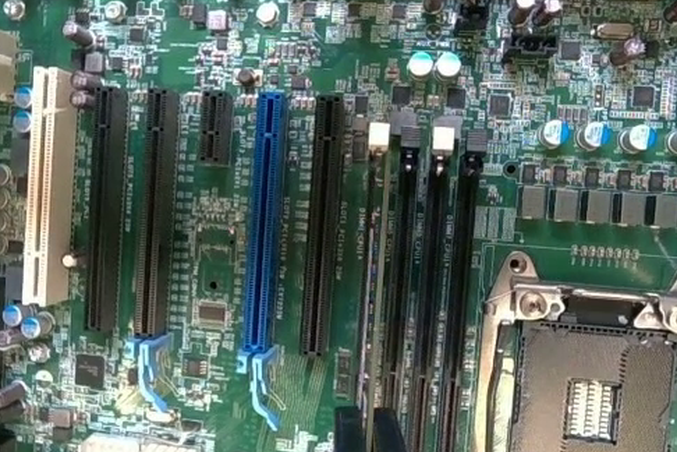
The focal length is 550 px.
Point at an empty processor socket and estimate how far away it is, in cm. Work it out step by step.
Pixel: (595, 392)
Edge pixels: (518, 402), (666, 417)
Size in pixels = √((666 − 518)² + (417 − 402)²) = 149 px
Actual size ≈ 4.8 cm
Depth = focal length × actual size ÷ size in pixels = 550 × 4.8 ÷ 149 = 17.7 cm
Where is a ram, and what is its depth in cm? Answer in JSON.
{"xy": [371, 296], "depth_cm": 19.3}
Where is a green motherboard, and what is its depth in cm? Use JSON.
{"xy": [213, 282], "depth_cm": 20.3}
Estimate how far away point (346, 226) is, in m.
0.20
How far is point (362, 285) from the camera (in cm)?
19.4
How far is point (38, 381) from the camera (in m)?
0.21
